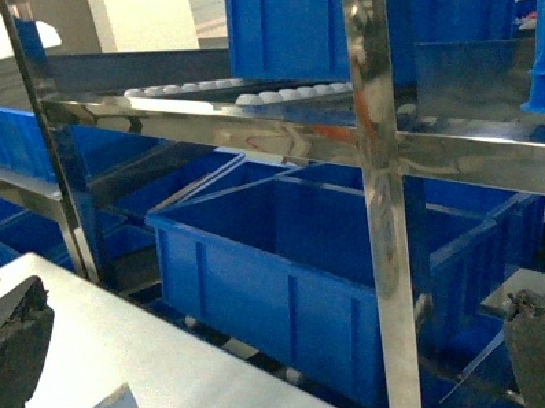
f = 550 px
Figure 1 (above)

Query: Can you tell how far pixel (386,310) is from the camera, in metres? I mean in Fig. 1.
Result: 0.532
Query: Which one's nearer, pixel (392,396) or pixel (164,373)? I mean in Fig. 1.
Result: pixel (392,396)
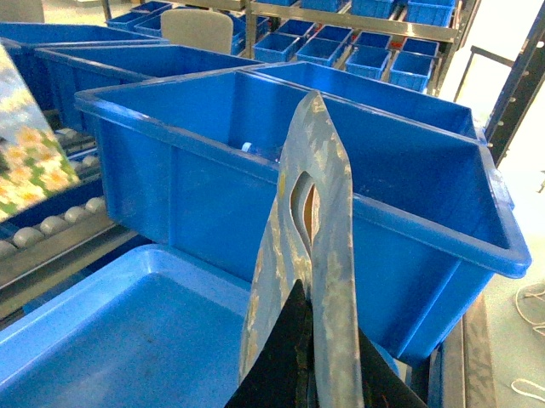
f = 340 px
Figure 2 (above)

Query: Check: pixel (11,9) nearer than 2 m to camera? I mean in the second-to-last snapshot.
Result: yes
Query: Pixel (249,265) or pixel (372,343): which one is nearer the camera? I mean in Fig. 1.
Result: pixel (372,343)
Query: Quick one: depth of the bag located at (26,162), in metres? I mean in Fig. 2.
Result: 0.276
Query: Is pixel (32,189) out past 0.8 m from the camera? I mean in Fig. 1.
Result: yes
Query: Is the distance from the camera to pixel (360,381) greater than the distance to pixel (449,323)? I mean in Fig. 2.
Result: no
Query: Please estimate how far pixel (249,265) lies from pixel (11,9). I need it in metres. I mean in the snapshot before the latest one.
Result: 0.540
